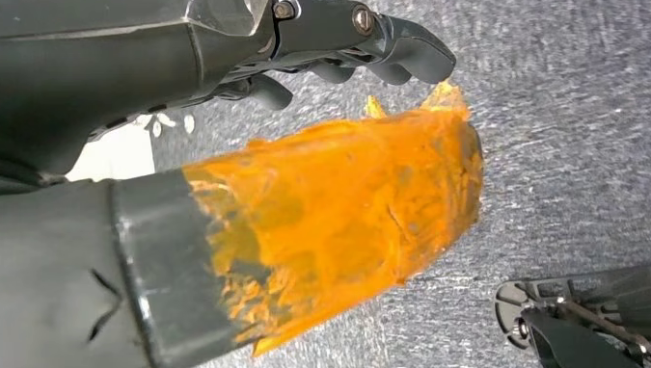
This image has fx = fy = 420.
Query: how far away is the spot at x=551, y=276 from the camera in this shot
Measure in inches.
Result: 20.9 inches
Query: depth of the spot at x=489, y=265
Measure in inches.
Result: 23.1 inches
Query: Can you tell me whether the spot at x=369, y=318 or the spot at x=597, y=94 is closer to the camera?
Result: the spot at x=597, y=94
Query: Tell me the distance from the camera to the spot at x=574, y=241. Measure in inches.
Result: 20.0 inches
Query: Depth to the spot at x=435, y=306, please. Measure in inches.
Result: 25.8 inches
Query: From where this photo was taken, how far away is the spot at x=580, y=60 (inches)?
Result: 19.4 inches
